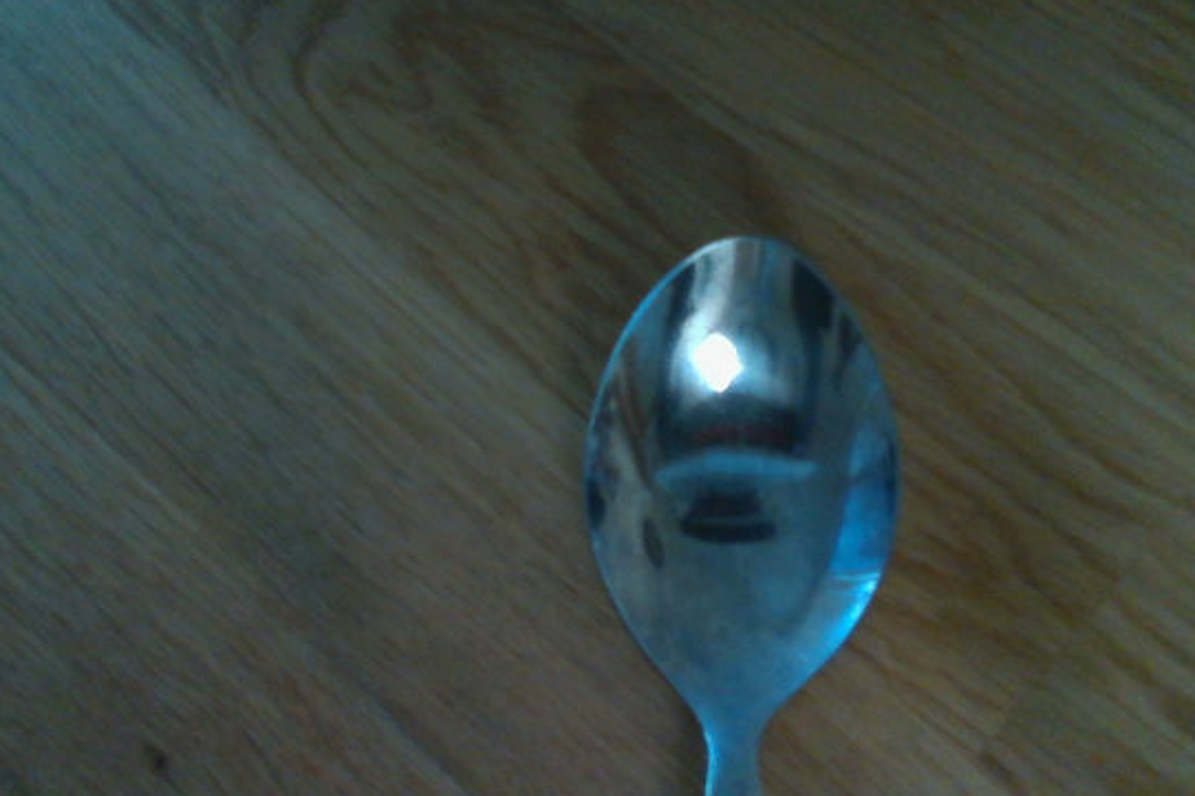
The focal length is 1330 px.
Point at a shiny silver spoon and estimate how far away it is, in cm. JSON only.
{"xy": [741, 472], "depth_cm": 17.7}
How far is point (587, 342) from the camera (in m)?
0.205
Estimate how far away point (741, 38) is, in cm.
22.1
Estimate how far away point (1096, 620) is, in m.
0.188
